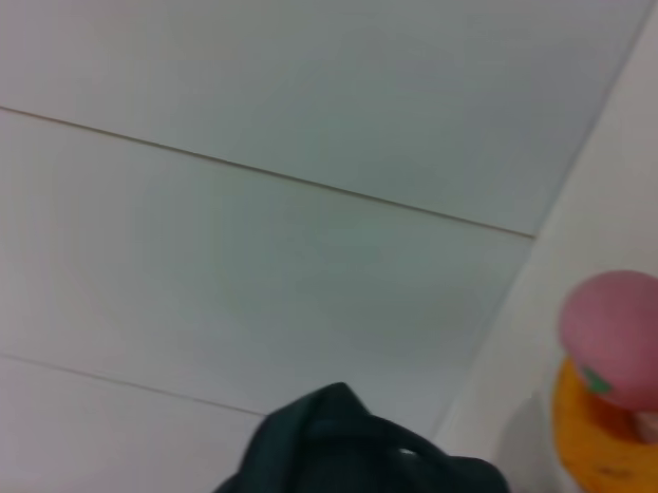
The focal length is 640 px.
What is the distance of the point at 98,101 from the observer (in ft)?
1.787

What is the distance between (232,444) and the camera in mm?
866

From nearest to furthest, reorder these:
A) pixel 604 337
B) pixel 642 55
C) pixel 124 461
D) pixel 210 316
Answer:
pixel 604 337 → pixel 642 55 → pixel 210 316 → pixel 124 461

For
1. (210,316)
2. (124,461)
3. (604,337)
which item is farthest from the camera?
(124,461)

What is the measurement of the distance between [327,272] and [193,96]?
0.703 ft

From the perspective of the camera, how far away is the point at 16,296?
0.724m

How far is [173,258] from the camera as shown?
0.651 meters

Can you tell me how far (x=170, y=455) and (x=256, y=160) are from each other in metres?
0.529

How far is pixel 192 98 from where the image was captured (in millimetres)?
530

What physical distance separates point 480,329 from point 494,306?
3.6cm

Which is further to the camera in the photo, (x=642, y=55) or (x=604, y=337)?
(x=642, y=55)

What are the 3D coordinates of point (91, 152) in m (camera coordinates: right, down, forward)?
(-0.213, -0.084, 0.580)

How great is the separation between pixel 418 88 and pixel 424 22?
0.166 ft

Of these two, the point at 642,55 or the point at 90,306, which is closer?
the point at 642,55

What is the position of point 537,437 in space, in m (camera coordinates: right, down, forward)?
(0.152, 0.140, 0.470)

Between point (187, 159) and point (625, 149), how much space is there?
1.162 feet

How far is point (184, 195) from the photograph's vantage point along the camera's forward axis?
1.960ft

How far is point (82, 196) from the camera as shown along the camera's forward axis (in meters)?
0.615

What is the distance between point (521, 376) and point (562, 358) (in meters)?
0.088

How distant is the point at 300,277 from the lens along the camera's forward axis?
2.114 feet

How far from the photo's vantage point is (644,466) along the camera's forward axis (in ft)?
0.876

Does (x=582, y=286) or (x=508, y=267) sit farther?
(x=508, y=267)

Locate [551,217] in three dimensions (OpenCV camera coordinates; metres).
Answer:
(0.193, -0.025, 0.555)
